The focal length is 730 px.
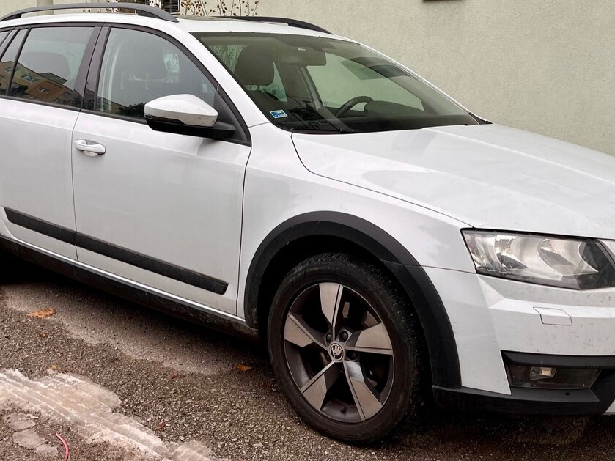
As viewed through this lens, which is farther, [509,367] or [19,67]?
[19,67]

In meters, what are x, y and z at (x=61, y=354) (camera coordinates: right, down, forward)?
(-1.22, 0.62, 3.70)

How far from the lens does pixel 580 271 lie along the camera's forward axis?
236 centimetres

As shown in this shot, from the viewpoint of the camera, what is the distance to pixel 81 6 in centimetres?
406

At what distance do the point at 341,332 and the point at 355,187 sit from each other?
1.79 ft

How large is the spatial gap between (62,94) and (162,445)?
201cm

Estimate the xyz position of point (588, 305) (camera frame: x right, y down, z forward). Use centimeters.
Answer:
(89, 24, 233)

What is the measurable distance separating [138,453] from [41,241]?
1703 millimetres

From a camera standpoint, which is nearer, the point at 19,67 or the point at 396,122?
the point at 396,122

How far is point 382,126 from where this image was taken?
3211 millimetres

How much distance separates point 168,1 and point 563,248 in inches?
348

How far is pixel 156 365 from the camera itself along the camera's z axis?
3.57 metres

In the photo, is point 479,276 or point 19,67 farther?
point 19,67

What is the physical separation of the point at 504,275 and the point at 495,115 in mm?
4805

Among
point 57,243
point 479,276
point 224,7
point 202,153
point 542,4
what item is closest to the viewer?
point 479,276

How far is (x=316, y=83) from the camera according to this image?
3.48 meters

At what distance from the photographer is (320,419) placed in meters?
2.86

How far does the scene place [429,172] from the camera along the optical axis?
8.68ft

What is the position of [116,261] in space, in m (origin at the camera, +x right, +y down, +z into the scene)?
(-0.92, 0.15, 3.57)

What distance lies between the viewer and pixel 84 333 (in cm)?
399

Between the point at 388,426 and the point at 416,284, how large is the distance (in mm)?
557

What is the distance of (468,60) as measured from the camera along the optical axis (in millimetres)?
6952

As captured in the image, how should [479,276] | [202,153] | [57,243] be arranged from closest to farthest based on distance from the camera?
1. [479,276]
2. [202,153]
3. [57,243]
